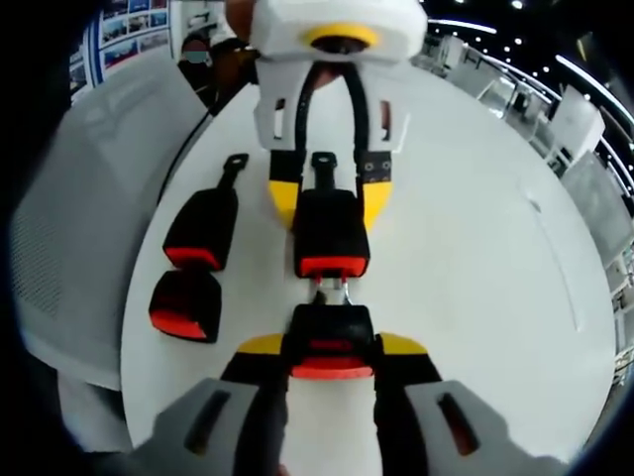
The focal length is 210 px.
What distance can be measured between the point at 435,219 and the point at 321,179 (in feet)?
0.408

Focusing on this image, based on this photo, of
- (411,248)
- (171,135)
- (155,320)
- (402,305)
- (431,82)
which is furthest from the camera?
(431,82)

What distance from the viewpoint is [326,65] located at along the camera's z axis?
9.6 centimetres

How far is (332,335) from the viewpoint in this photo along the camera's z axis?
0.109 metres

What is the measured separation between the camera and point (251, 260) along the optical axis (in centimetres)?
15.9

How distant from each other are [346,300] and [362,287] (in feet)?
0.062

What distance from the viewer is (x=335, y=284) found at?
0.148 meters

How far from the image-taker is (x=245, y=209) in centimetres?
18.6

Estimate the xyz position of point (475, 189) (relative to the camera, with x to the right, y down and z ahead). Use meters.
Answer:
(0.219, -0.077, 0.237)

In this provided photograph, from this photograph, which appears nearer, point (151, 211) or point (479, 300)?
point (479, 300)

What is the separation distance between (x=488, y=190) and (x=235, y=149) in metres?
0.375

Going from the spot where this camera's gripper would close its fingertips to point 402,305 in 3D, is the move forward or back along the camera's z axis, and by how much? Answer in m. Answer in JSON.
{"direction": "forward", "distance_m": 0.021}

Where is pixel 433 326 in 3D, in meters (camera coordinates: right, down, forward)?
(0.085, 0.065, 0.138)

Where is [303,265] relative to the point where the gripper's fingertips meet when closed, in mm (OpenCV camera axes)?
(-17, -47, 11)

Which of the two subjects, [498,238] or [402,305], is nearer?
[402,305]

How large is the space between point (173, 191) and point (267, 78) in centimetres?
18.5

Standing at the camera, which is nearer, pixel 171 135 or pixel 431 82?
pixel 171 135

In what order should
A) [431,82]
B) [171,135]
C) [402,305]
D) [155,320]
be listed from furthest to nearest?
1. [431,82]
2. [171,135]
3. [402,305]
4. [155,320]

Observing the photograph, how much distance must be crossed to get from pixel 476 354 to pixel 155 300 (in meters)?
0.250

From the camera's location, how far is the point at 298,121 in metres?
0.115

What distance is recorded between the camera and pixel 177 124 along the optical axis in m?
0.226

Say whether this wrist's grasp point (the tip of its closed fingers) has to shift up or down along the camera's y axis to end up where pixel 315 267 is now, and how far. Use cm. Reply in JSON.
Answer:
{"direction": "up", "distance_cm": 4.6}

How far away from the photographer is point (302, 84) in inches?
3.66

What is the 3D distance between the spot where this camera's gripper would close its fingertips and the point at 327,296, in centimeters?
2.9

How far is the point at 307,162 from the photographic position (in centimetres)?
22.9

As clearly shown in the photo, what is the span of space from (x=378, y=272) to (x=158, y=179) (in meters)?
0.285

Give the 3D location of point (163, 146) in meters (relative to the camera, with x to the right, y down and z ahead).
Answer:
(-0.223, -0.135, 0.205)
